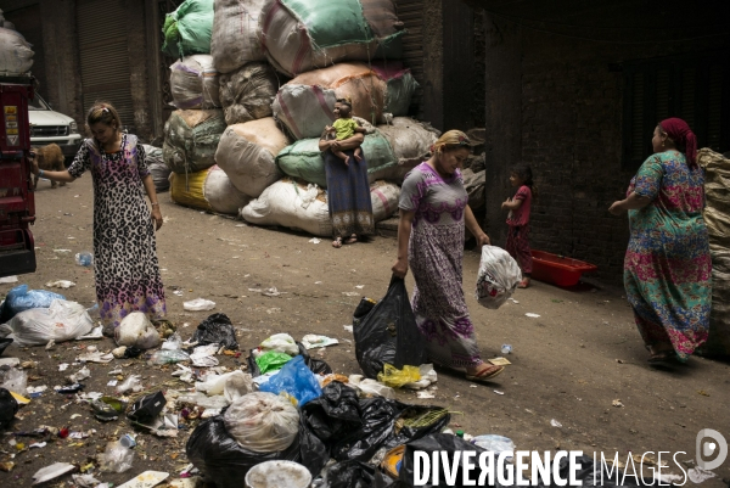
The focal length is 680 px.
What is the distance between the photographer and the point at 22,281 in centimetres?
618

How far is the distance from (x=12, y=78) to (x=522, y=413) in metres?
3.50

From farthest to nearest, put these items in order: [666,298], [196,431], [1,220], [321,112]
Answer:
[321,112] > [666,298] > [1,220] > [196,431]

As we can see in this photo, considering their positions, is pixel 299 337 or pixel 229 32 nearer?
pixel 299 337

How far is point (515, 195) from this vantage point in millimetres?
7062

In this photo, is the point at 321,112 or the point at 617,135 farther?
the point at 321,112

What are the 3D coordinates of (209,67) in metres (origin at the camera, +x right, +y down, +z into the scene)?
(-2.27, -2.58, 10.01)

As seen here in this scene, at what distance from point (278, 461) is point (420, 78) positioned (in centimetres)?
810

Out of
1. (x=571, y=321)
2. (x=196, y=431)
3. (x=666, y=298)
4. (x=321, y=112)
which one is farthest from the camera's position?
(x=321, y=112)

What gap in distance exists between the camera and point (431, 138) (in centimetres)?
925

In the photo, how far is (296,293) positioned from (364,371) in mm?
2034

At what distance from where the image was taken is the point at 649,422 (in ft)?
12.6

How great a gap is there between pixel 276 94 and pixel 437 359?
571cm

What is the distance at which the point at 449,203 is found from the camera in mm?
4141

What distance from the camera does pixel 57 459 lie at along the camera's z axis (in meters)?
3.21

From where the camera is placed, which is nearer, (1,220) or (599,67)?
(1,220)

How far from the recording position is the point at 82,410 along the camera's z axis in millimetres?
3658

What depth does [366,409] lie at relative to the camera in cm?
341

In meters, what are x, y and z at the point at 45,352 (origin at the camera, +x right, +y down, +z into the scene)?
(-2.09, 0.71, 4.47)

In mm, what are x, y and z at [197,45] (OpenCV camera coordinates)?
(-2536, -3006, 10367)

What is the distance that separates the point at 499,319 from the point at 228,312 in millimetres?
2238

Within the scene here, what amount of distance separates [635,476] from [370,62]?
782cm

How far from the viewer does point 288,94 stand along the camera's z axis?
8.55m
